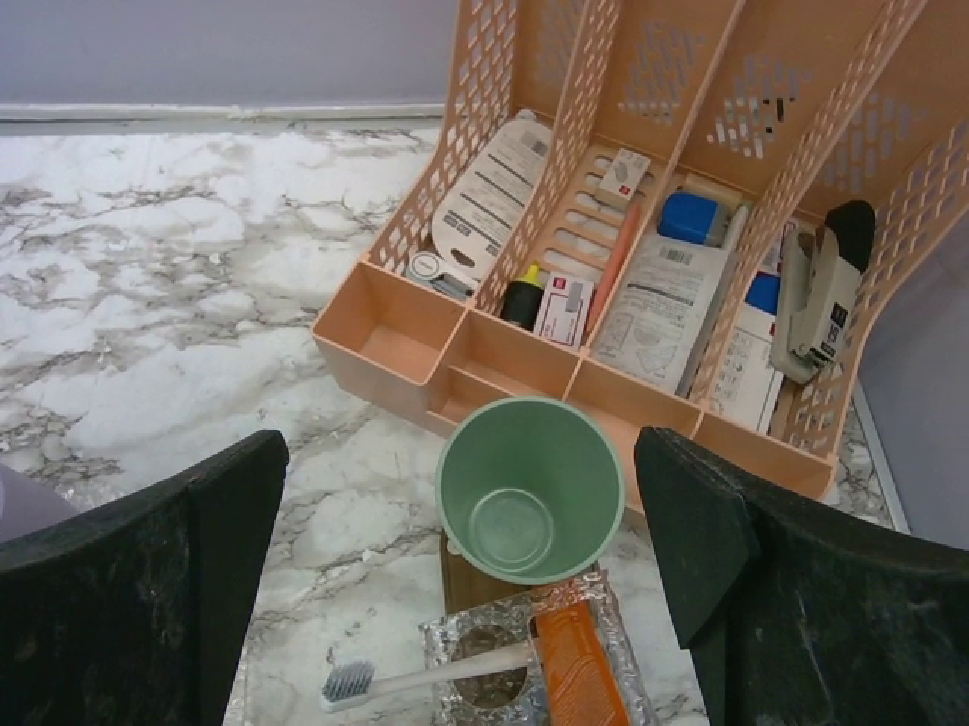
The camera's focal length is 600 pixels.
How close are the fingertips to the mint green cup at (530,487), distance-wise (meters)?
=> 0.250 m in a straight line.
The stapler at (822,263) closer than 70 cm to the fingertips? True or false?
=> true
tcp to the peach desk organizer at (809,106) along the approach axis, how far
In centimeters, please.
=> Around 33.9 cm to go.
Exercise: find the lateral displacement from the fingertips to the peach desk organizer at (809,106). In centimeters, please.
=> Just about 24.9 cm right.
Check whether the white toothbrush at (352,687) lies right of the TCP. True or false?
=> false
